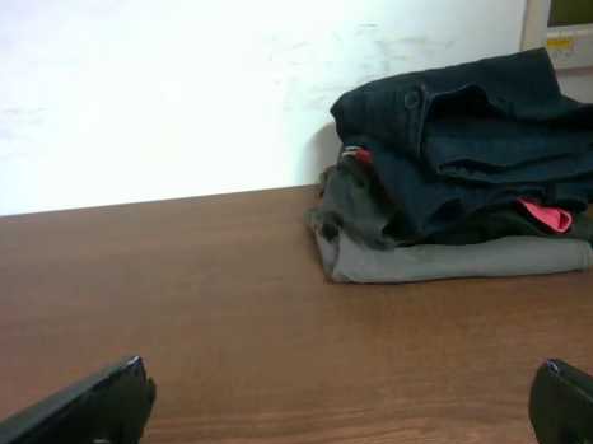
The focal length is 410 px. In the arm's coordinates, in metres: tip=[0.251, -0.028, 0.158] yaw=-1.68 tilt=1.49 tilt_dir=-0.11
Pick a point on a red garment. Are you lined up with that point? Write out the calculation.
Red garment: at (547, 213)
Spot straight below the gripper: below the picture
Offset right in the picture ≈ 0.191 m
Offset up in the picture ≈ 0.286 m
Picture right, in the arm's axes = (cos(yaw), sin(yaw)) = (cos(-1.68), sin(-1.68)) = (-0.109, -0.994)
Picture up, in the arm's axes = (-sin(yaw), cos(yaw)) = (0.994, -0.109)
Move = offset right × picture right + offset up × picture up = 0.191 × (-0.109, -0.994) + 0.286 × (0.994, -0.109) = (0.263, -0.221) m
Target = tip + move = (0.251, -0.028) + (0.263, -0.221) = (0.514, -0.249) m
Distance to move = √(0.263² + (-0.221)²) = 0.344 m
Lined up (within 0.02 m)? 0.344 ≥ 0.02, so no
